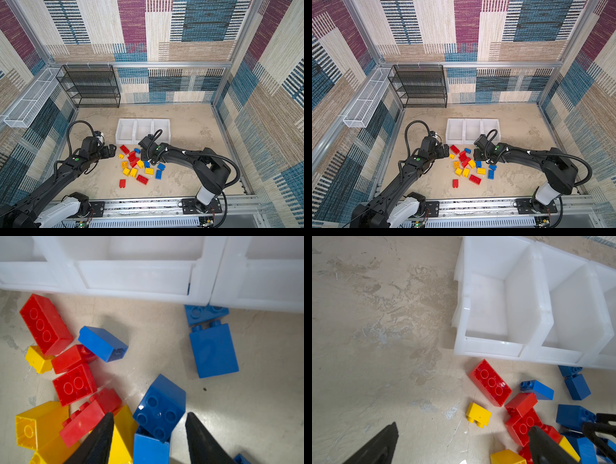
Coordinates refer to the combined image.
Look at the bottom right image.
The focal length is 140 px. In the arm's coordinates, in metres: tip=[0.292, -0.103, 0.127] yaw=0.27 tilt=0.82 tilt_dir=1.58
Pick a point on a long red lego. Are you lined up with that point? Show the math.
Long red lego: at (491, 383)
Going straight down, the gripper lands at: (442, 419)
Error right in the picture ≈ 0.072 m
Error up in the picture ≈ 0.049 m
Picture right, in the arm's axes = (cos(yaw), sin(yaw)) = (cos(0.27), sin(0.27)) = (0.964, 0.267)
Picture up, in the arm's axes = (-sin(yaw), cos(yaw)) = (-0.267, 0.964)
Move = error right * picture right + error up * picture up = 0.072 * (0.964, 0.267) + 0.049 * (-0.267, 0.964) = (0.056, 0.066) m
Target = tip + move = (0.292, -0.103) + (0.056, 0.066) = (0.348, -0.037) m
Distance to move = sqrt(0.056^2 + 0.066^2) = 0.087 m
Lined up (within 0.02 m)? 0.087 >= 0.02, so no
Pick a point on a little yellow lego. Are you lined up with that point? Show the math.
Little yellow lego: at (478, 414)
Going straight down, the gripper lands at: (442, 419)
Error right in the picture ≈ 0.049 m
Error up in the picture ≈ 0.006 m
Picture right, in the arm's axes = (cos(yaw), sin(yaw)) = (cos(0.27), sin(0.27)) = (0.964, 0.267)
Picture up, in the arm's axes = (-sin(yaw), cos(yaw)) = (-0.267, 0.964)
Move = error right * picture right + error up * picture up = 0.049 * (0.964, 0.267) + 0.006 * (-0.267, 0.964) = (0.046, 0.019) m
Target = tip + move = (0.292, -0.103) + (0.046, 0.019) = (0.338, -0.084) m
Distance to move = sqrt(0.046^2 + 0.019^2) = 0.050 m
Lined up (within 0.02 m)? 0.050 >= 0.02, so no
